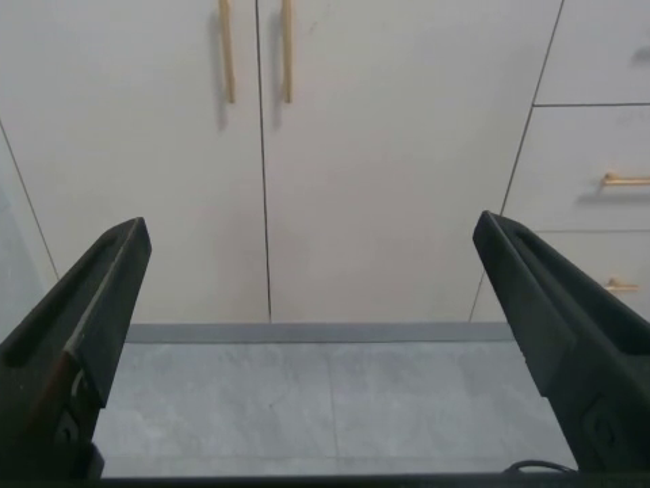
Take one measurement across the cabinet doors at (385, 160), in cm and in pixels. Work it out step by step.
Actual size ≈ 39.6 cm
Endpoints: (266, 160), (513, 160)
Size in pixels = 513 − 266 = 247 px
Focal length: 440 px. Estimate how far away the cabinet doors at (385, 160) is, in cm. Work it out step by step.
Depth = focal length × actual size / size in pixels = 440 × 39.6 / 247 = 70.5 cm
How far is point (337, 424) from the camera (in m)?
0.82
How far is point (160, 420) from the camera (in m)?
0.82
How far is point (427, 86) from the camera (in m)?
0.63
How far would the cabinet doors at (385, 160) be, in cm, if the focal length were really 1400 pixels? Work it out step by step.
Depth = focal length × actual size / size in pixels = 1400 × 39.6 / 247 = 224.5 cm
